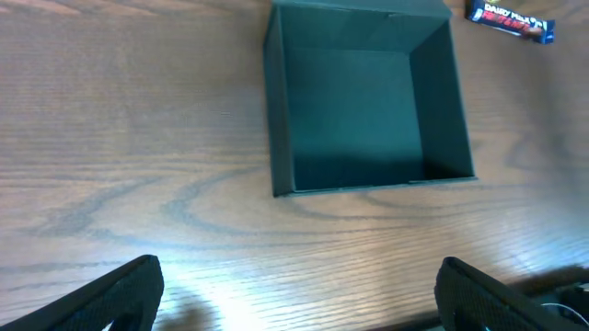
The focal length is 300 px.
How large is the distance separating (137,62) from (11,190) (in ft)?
0.555

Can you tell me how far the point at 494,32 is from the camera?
442mm

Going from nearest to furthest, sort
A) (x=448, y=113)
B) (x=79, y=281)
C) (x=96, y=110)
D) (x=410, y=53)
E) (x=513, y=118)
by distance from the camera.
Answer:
(x=79, y=281) → (x=96, y=110) → (x=448, y=113) → (x=410, y=53) → (x=513, y=118)

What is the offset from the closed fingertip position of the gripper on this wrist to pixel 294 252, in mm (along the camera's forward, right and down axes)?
(233, -2, 61)

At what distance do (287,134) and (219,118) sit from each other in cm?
10.4

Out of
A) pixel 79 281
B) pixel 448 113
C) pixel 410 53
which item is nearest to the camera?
pixel 79 281

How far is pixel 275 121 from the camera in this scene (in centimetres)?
30.7

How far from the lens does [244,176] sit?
12.86 inches

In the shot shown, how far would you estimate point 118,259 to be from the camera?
0.287m

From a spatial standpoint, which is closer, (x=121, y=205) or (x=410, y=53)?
(x=121, y=205)

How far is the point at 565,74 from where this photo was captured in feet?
1.526

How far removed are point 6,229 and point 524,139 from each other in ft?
2.038

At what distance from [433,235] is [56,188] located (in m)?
0.417

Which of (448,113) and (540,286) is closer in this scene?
(448,113)

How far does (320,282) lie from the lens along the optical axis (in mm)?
331

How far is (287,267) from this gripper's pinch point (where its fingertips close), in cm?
24.2

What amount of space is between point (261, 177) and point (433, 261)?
23.5cm

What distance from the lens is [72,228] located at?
0.281 meters

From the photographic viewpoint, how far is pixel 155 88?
31.6cm

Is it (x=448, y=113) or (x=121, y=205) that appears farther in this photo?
(x=448, y=113)

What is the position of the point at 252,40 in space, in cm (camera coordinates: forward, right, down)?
(34.9, -5.1, -14.7)

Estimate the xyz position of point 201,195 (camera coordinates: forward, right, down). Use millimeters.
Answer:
(313, -100, 31)

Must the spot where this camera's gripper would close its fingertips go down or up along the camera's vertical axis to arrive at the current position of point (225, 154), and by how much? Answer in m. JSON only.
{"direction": "up", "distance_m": 0.046}

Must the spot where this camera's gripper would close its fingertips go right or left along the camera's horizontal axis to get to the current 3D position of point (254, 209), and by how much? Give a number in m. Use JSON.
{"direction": "left", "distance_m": 0.045}

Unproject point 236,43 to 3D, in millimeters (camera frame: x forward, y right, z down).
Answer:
(345, -70, -141)

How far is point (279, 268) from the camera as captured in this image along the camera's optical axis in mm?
322

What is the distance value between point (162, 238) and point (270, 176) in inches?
5.00
